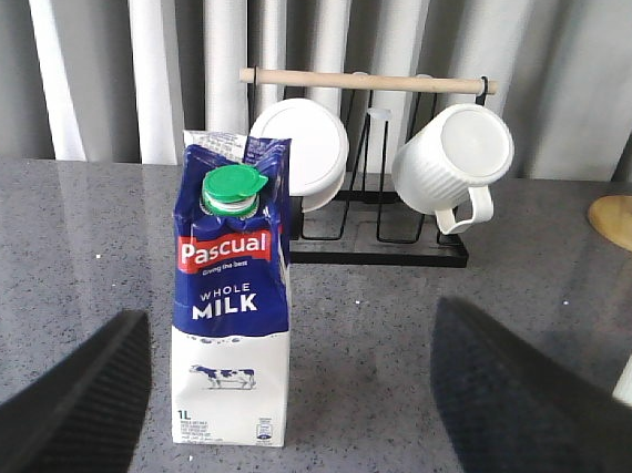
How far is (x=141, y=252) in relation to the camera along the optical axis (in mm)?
542

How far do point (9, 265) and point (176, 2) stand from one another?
1.067 feet

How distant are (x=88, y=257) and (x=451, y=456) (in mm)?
367

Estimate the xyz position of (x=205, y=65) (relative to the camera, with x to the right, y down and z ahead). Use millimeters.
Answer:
(-133, -206, 644)

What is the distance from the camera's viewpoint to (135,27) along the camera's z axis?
0.585 metres

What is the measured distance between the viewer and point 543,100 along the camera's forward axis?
2.342 ft

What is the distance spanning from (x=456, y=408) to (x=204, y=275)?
0.204 meters

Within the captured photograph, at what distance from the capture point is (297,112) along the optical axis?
17.95 inches

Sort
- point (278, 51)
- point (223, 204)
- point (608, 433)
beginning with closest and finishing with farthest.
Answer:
point (608, 433), point (223, 204), point (278, 51)

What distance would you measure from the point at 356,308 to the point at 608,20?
463 millimetres

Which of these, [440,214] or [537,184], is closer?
[440,214]

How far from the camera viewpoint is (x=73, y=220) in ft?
1.889

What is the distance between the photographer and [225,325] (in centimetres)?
30.6

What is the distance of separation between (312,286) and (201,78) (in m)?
0.319

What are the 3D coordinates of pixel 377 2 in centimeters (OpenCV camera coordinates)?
(7.1, -27.0, 61.6)

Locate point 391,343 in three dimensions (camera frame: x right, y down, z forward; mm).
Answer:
(64, 90, 468)

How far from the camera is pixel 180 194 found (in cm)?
28.5

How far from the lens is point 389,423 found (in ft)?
1.325

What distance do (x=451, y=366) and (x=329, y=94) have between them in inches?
21.48

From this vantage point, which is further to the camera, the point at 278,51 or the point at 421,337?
the point at 278,51

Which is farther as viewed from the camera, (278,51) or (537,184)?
(537,184)

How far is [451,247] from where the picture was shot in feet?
1.918

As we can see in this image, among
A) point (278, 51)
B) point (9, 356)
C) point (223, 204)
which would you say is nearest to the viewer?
point (223, 204)
